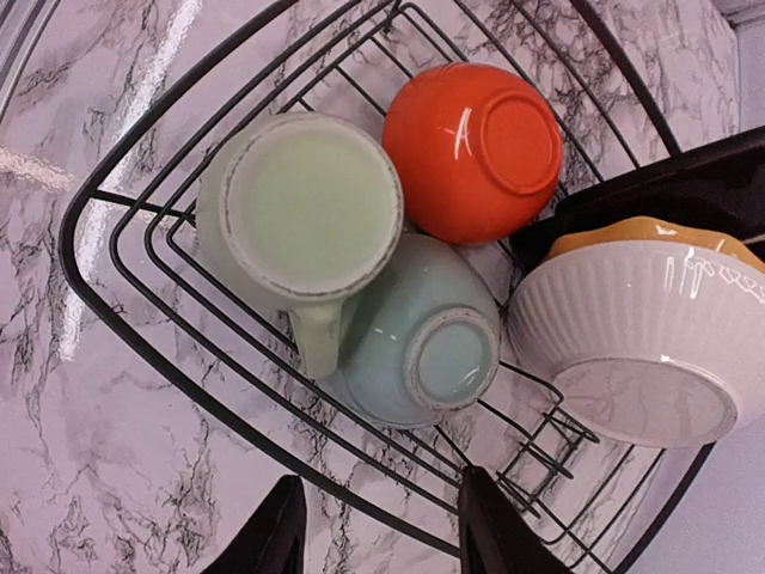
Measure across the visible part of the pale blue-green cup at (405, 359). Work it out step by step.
True size ≈ 9.7 cm
Endpoints: (360, 414), (476, 274)
Size in pixels = √((476 − 360)² + (414 − 274)²) = 182 px
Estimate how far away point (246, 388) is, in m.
0.24
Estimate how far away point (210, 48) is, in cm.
21.4
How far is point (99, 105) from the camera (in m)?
0.20
